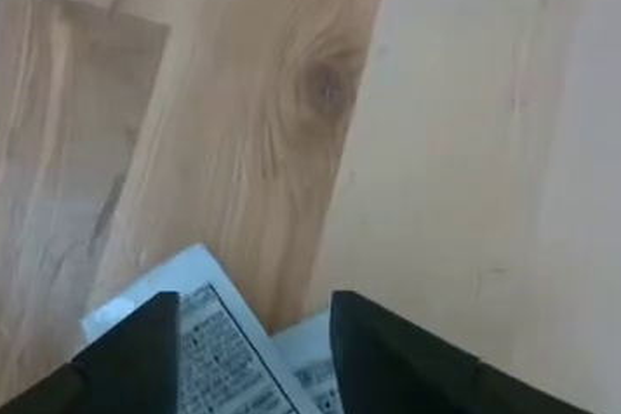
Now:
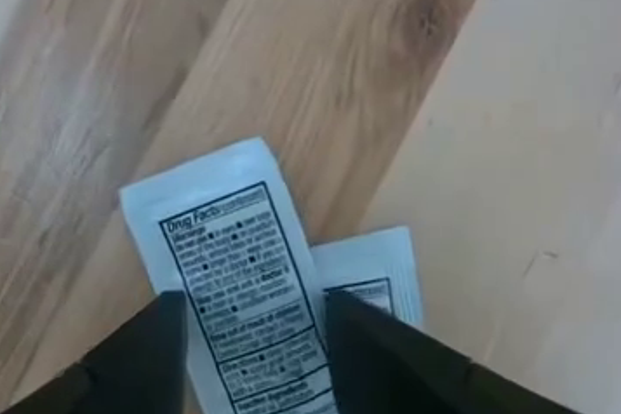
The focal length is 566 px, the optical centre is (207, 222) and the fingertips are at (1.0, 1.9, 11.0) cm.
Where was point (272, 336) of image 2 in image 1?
out of view
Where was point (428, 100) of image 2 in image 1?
[345, 155]
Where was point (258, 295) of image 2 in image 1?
[231, 390]
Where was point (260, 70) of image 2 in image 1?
[187, 164]
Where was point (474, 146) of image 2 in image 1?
[396, 188]
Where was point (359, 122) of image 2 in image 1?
[287, 191]
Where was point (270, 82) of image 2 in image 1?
[199, 175]
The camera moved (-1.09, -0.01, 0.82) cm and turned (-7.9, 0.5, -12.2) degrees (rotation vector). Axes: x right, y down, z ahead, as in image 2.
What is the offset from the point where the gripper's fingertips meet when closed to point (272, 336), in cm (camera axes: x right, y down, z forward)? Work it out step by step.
In image 1: out of view, so can't triangulate
Depth ≈ 11.2 cm
Right of the camera = (x - centre x) · depth / focal length = (272 - 207) · 11.2 / 566 = 1.3 cm
Down from the camera = (y - centre y) · depth / focal length = (336 - 222) · 11.2 / 566 = 2.3 cm
Offset = (right, down, depth) - fingertips = (1.3, 2.3, 11.2) - (1.0, 1.9, 11.0) = (0.3, 0.4, 0.2) cm
Would closing now pinch that exact spot? yes
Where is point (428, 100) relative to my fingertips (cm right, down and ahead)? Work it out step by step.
In image 1: (345, 155)
Lens distortion: small
With the camera's turn undone = (345, 155) rotated by (7.9, -0.5, 12.2) degrees = (363, 106)
Parallax in x = 363 - 428 = -65 px
Pixels from centre = 363 - 207 = 156 px
Depth = (focal length · move right - pixels from centre · move ahead) / parallax = (566 · (-1.09) - 156 · 0.82) / (-65) = (-616.94 - 127.92) / (-65) = -744.86 / (-65) = 11.5 cm
Right of the camera = (x - centre x) · depth / focal length = (428 - 207) · 11.5 / 566 = 4.5 cm
Down from the camera = (y - centre y) · depth / focal length = (100 - 222) · 11.5 / 566 = -2.5 cm
Offset = (right, down, depth) - fingertips = (4.5, -2.5, 11.5) - (1.0, 1.9, 11.0) = (3.5, -4.4, 0.5) cm
Would closing now pinch that exact spot? no
